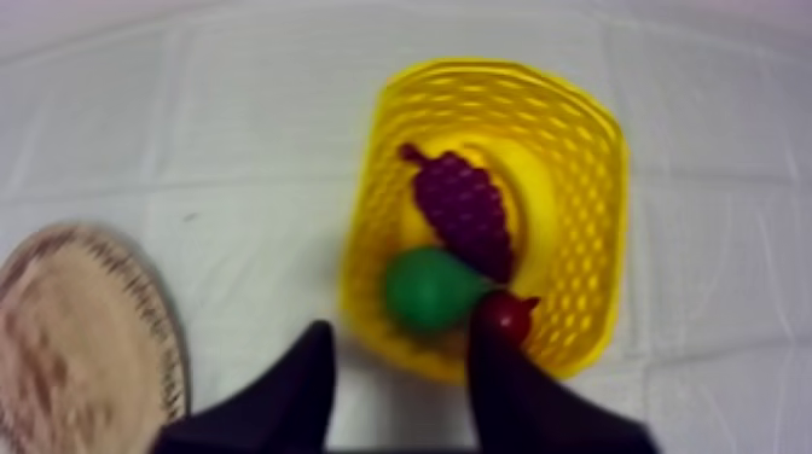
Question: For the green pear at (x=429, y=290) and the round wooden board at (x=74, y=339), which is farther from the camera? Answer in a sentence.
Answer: Given the green pear at (x=429, y=290) and the round wooden board at (x=74, y=339), the farther one from the lens is the round wooden board.

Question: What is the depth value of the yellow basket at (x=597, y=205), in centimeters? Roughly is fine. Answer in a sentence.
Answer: From where the picture was taken, the yellow basket at (x=597, y=205) is about 33cm away.

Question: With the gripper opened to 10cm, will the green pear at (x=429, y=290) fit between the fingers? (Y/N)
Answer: Y

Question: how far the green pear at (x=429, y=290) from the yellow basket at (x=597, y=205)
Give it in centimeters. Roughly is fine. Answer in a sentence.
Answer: In the real scene, the green pear at (x=429, y=290) and the yellow basket at (x=597, y=205) are separated by 14cm, point to point.

